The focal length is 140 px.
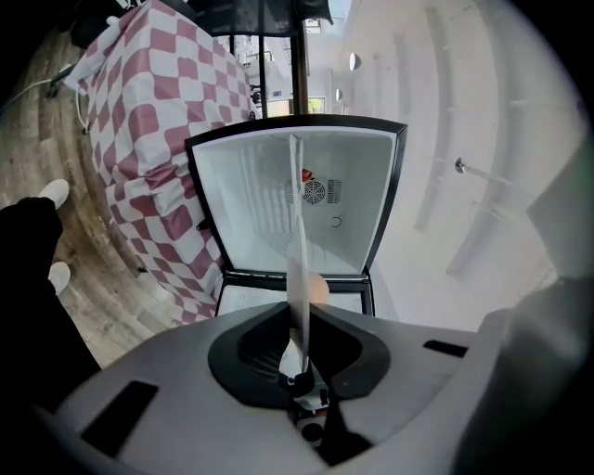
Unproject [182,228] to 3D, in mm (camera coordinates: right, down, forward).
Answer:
(-269, -18, 278)

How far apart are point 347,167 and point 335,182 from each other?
6.3 cm

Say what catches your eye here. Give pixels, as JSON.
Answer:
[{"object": "egg", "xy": [317, 288]}, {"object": "plate", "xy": [297, 269]}]

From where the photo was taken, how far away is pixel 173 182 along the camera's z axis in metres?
0.238

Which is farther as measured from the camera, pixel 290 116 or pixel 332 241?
pixel 332 241

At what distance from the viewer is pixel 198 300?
42.1cm

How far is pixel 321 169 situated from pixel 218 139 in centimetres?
31.1

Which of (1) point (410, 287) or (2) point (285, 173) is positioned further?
(1) point (410, 287)

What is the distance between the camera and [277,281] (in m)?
0.390

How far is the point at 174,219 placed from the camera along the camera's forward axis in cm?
25.6

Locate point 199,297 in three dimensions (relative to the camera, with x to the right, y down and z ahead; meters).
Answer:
(-0.334, 0.212, 0.404)

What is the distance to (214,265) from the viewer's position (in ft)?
1.316

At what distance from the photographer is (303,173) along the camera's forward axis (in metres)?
0.387

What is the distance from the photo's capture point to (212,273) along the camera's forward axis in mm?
387

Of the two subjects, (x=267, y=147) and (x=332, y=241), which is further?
(x=332, y=241)

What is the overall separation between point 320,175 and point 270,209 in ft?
0.732

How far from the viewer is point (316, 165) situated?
1.376ft

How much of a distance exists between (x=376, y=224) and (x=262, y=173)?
38.8cm
